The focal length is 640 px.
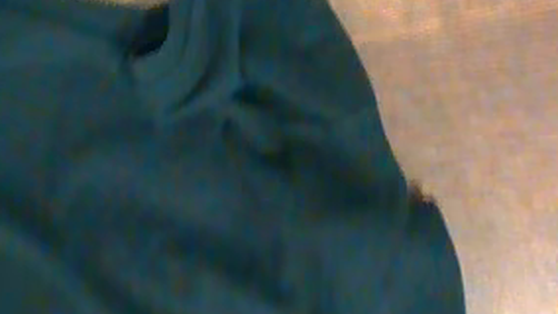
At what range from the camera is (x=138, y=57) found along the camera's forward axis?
411 mm

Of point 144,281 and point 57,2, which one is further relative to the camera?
point 57,2

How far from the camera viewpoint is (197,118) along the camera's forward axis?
1.334ft

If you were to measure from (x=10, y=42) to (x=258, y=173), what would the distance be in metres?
0.201

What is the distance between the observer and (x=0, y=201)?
41.8 cm

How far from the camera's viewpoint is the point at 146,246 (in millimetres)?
404

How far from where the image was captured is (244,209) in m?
0.398

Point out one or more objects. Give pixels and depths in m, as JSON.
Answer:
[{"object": "shirt", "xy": [40, 232], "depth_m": 0.413}]

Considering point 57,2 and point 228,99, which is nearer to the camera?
point 228,99

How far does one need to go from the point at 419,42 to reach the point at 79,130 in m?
0.224

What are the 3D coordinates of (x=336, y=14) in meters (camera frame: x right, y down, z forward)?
(0.034, -0.089, 0.413)

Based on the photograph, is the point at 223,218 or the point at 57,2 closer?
the point at 223,218

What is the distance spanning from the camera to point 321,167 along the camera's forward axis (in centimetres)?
39.5

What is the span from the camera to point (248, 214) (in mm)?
397

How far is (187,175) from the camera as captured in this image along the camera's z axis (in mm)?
406

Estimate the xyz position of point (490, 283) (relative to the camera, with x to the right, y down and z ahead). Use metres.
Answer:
(0.118, 0.073, 0.387)

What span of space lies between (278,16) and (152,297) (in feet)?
0.636

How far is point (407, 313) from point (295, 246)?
2.89 inches
